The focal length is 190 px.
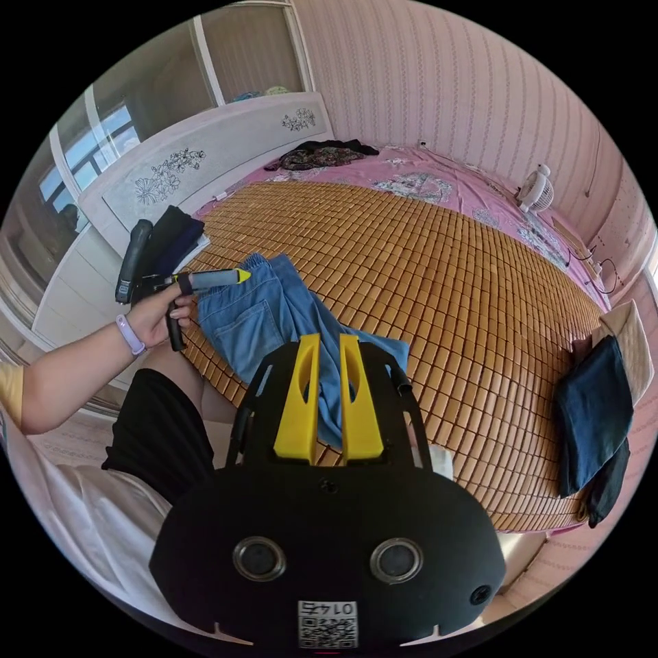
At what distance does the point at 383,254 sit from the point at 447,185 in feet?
1.919

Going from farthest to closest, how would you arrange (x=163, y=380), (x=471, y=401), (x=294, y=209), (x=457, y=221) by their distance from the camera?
1. (x=294, y=209)
2. (x=457, y=221)
3. (x=163, y=380)
4. (x=471, y=401)

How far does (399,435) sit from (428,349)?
0.252m

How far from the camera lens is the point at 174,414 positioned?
0.792ft

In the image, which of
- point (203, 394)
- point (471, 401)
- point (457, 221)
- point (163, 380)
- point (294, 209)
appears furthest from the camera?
point (294, 209)

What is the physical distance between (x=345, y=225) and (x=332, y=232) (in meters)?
0.043

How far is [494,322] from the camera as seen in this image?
27.9 centimetres

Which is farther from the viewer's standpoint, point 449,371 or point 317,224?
point 317,224

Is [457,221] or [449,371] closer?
[449,371]

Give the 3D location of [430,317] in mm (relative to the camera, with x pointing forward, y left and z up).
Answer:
(301, -173, 32)

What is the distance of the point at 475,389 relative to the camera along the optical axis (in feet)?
0.778

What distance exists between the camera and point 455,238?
38.4cm

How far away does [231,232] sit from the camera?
1.662 ft

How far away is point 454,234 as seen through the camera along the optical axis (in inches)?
15.48

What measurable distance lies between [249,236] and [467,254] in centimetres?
58.2

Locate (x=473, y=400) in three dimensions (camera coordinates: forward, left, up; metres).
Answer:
(0.230, -0.215, -0.096)

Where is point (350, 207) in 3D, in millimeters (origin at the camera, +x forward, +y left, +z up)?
(481, -60, 374)

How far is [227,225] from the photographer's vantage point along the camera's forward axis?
537 millimetres

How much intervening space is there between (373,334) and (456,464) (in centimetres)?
23.2

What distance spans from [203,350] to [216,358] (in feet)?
0.133

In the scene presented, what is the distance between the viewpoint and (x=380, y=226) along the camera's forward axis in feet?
1.395

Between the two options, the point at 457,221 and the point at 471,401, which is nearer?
the point at 471,401

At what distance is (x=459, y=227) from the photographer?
404 millimetres
